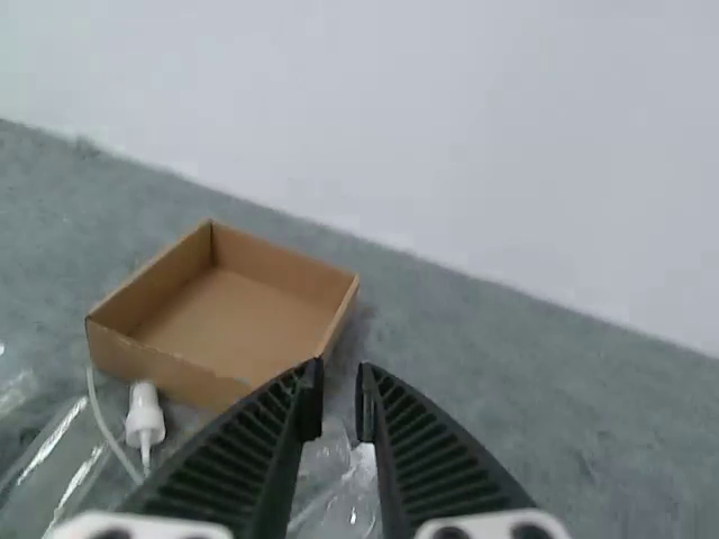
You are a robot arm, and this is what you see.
| real distance the open cardboard box at column 147, row 354 to the spot at pixel column 588, row 271 (cm) | 44.5 |
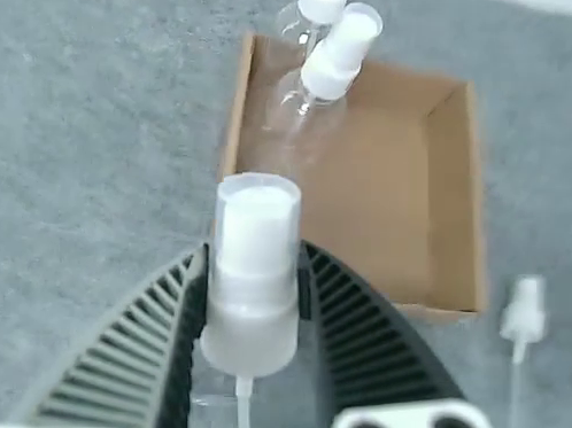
| real distance the spot at pixel column 333, row 149 to the box floor at column 389, row 184 (cm) | 4.7 |
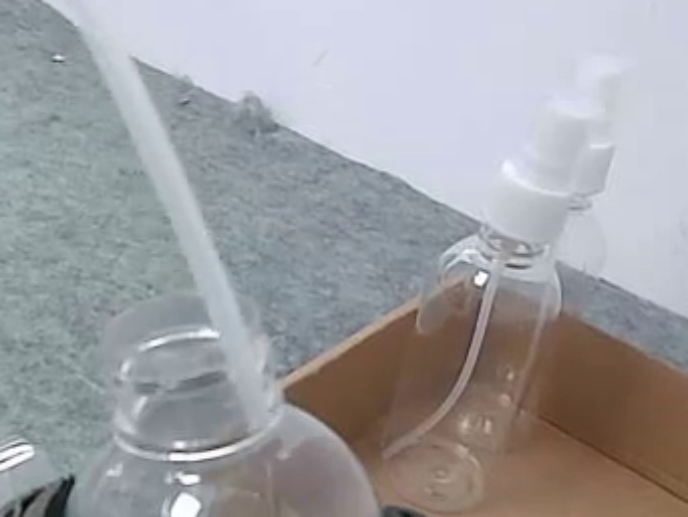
| real distance the spot at pixel column 85, row 401 to the spot at pixel column 433, row 445 (cm) | 13.3 |
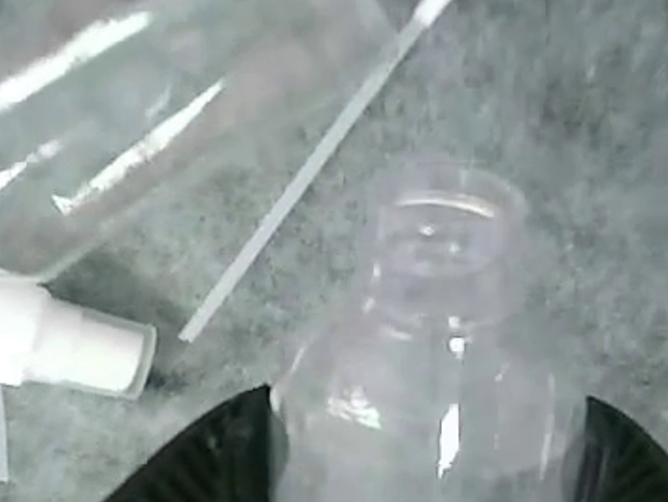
| real distance the spot at pixel column 638, row 331 to the spot at pixel column 8, row 267 (cm) | 15.0 |
